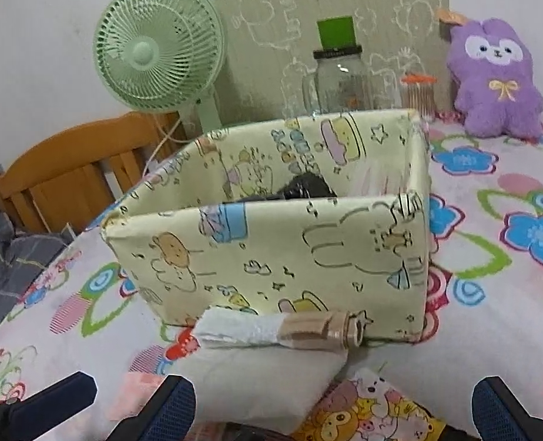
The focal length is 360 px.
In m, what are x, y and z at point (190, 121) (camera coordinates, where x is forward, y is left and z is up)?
(0.765, 0.182, 0.219)

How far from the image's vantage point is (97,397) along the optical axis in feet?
0.736

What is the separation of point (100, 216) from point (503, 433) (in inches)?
23.06

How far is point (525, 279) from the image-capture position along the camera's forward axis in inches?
8.15

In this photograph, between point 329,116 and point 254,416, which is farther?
point 329,116

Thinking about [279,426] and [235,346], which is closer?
[279,426]

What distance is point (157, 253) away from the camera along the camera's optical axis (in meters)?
0.212

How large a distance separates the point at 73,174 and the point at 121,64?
57.4 centimetres

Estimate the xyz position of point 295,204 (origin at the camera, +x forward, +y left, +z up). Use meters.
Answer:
(0.167, -0.011, 0.007)

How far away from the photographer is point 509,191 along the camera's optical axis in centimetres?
31.0

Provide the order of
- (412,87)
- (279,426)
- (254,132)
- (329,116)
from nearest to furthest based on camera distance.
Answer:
(279,426) → (329,116) → (254,132) → (412,87)

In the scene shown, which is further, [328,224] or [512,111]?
[512,111]

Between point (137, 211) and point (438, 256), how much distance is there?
0.227 metres

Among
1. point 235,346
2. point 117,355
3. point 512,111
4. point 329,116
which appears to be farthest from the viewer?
point 512,111

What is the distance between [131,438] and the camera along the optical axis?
0.076 meters

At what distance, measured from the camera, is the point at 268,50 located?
63.9 cm

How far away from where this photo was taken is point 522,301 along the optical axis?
192 mm

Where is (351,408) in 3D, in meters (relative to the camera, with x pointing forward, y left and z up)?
(0.145, -0.035, -0.085)

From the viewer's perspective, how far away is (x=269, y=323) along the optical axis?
0.614ft

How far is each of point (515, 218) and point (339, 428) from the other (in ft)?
0.817

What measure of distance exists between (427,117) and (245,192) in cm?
35.5

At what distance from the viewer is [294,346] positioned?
175 mm

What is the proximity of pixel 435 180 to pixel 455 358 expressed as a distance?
234 mm
